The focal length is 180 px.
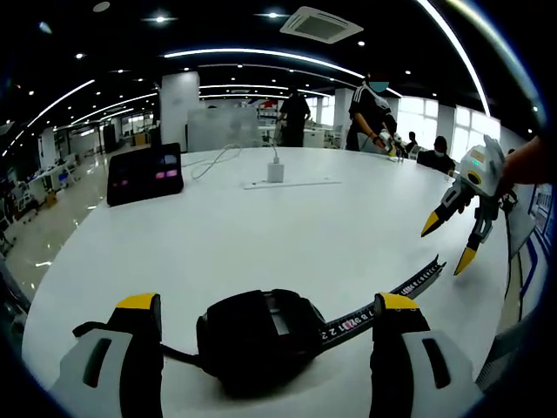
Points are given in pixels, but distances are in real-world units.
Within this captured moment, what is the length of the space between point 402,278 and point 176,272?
12.56 inches

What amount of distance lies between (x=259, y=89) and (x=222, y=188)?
623.1 centimetres

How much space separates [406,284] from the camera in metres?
0.190

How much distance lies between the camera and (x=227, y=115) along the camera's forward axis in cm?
101.1

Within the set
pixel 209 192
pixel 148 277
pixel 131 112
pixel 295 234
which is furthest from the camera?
pixel 131 112

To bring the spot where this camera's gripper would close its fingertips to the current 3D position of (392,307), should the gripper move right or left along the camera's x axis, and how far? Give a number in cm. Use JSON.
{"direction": "right", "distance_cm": 6.5}

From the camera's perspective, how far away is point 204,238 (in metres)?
0.284

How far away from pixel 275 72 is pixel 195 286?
623.0 centimetres

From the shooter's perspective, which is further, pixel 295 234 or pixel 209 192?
pixel 209 192

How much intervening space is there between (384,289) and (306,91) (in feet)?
21.717

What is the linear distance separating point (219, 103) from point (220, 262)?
6.409m

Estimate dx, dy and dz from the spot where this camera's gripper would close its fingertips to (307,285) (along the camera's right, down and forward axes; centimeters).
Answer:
(3.8, 3.2, 9.5)

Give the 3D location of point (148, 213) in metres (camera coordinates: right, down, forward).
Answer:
(-0.277, 0.005, 0.340)

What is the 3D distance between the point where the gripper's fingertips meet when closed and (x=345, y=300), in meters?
0.118

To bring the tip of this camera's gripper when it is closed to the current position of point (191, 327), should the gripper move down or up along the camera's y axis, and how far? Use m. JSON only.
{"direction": "down", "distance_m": 0.061}

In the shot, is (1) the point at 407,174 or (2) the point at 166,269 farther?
(1) the point at 407,174

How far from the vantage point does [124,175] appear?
0.369m

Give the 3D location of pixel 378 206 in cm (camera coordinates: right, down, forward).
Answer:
(26.5, -1.2, 41.4)

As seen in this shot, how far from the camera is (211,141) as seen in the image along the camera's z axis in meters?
1.022

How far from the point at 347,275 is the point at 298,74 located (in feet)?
20.288

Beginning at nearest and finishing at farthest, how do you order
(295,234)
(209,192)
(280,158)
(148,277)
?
(148,277) < (295,234) < (209,192) < (280,158)

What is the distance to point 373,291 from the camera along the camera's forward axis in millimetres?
195

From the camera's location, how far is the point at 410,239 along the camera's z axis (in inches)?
11.43

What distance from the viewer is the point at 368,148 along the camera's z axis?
1304mm

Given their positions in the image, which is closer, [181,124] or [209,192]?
[209,192]

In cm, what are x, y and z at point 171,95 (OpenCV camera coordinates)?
(-271.4, -310.1, 364.3)

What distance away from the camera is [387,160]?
1.104m
